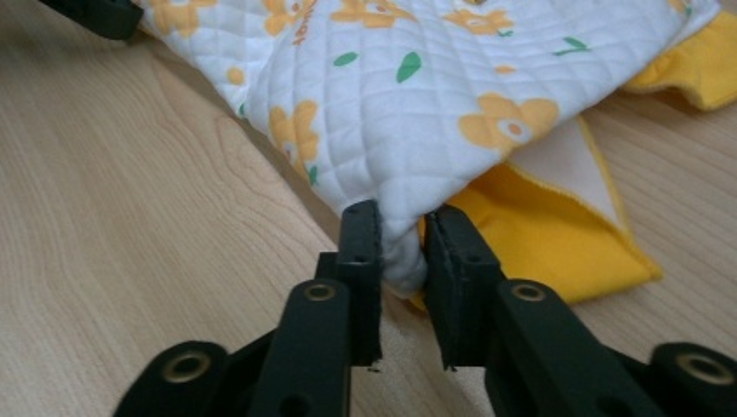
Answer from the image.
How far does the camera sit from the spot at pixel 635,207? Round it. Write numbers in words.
five inches
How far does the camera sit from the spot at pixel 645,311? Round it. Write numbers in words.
four inches
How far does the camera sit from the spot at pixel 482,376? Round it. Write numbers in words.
four inches
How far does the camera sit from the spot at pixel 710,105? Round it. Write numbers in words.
six inches
